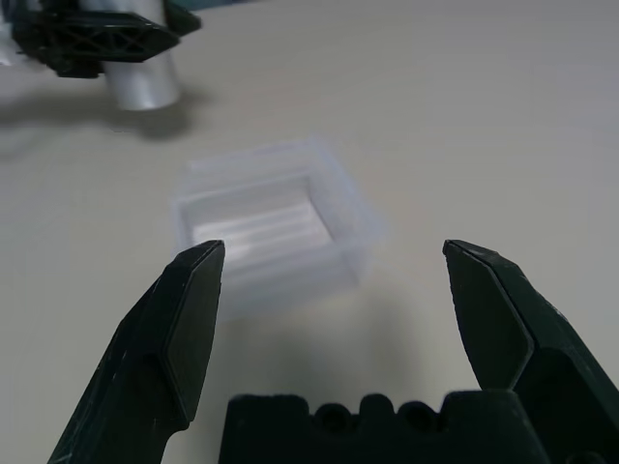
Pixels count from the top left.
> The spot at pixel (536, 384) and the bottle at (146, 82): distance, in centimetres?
About 34.5 cm
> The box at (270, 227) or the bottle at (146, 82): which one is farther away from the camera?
The bottle
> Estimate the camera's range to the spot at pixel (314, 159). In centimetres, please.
About 30.4 cm
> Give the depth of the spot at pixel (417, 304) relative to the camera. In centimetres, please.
About 21.4 cm
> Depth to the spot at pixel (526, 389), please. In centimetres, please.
About 8.0 cm
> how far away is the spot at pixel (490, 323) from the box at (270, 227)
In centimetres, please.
About 18.1 cm
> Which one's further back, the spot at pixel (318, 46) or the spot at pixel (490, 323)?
The spot at pixel (318, 46)
